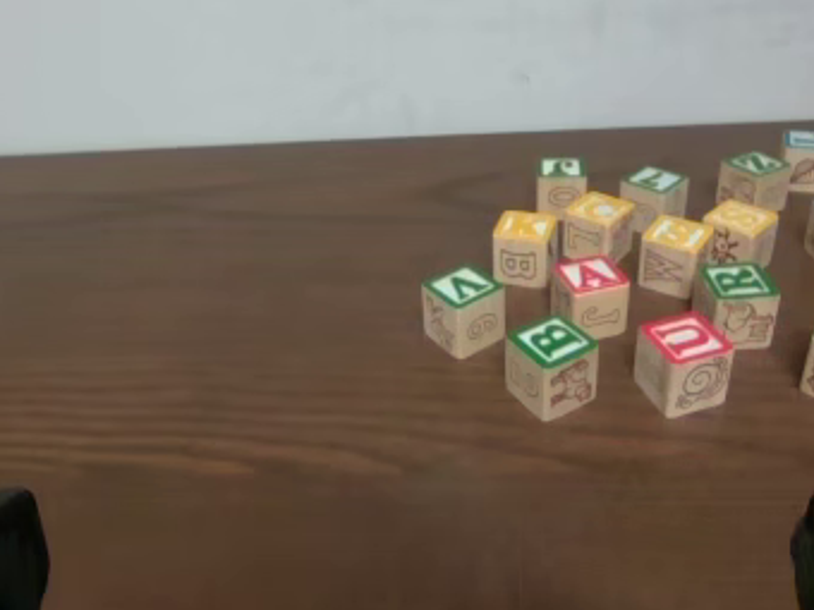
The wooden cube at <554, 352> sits 24.2 cm from the gripper's fingertips.
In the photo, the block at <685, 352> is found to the right of the gripper.
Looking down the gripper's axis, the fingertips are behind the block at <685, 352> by 20.3 cm.
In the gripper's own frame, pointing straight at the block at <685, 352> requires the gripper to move down.
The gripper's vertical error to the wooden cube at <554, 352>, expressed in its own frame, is 10.8 cm down.
